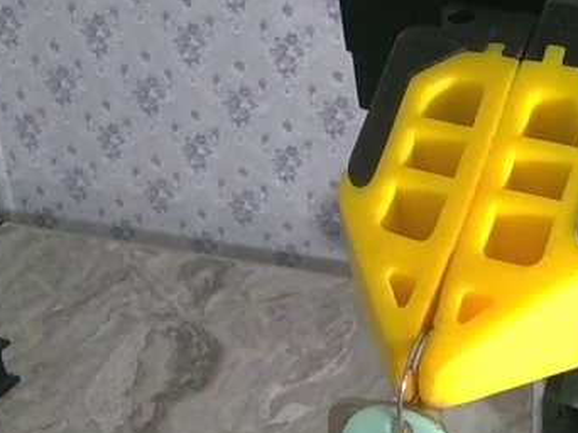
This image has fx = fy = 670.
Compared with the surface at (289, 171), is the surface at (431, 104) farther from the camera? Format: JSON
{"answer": false}
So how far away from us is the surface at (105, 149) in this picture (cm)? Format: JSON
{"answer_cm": 89.3}
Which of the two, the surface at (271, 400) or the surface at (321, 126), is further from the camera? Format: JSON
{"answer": "surface at (321, 126)"}
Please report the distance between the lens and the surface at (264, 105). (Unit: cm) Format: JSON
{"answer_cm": 79.7}
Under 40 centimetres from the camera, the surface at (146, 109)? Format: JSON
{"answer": false}
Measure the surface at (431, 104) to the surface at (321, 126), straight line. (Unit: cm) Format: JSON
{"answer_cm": 66.2}
